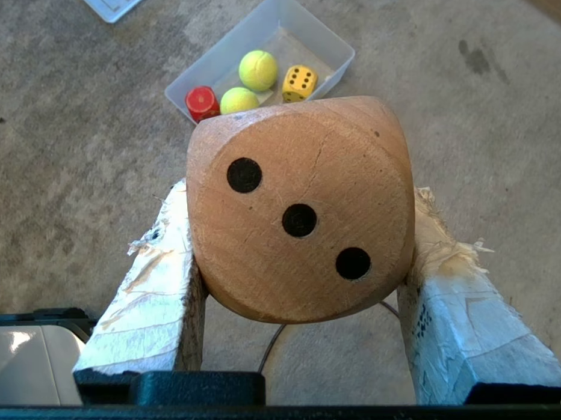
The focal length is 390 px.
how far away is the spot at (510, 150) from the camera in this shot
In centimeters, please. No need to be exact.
68 centimeters.
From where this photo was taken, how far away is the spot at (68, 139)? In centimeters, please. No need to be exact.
68 centimeters.
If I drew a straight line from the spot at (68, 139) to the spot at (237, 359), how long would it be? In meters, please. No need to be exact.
0.49 meters.
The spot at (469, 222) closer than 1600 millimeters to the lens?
Yes.
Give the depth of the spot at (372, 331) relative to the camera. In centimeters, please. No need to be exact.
62 centimeters.
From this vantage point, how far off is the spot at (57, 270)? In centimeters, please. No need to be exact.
63 centimeters.
